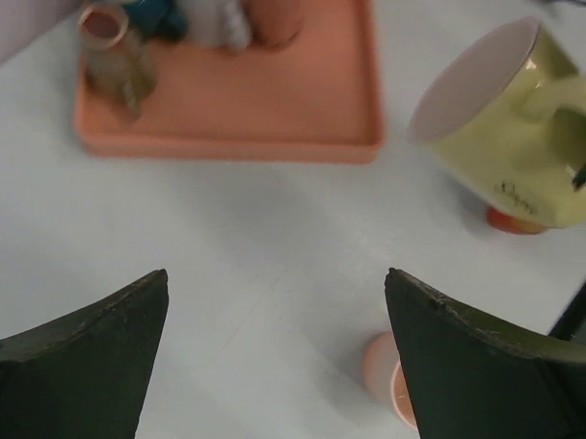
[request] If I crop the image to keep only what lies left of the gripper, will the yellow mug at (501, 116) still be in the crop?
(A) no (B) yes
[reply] (A) no
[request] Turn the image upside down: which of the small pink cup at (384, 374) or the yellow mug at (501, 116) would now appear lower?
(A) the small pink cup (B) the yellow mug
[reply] (B) the yellow mug
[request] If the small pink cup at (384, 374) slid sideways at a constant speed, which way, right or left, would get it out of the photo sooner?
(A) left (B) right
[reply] (B) right
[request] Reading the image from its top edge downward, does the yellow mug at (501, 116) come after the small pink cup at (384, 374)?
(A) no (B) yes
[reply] (A) no
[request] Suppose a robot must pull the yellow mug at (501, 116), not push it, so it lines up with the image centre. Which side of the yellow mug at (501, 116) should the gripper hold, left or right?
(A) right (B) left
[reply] (B) left
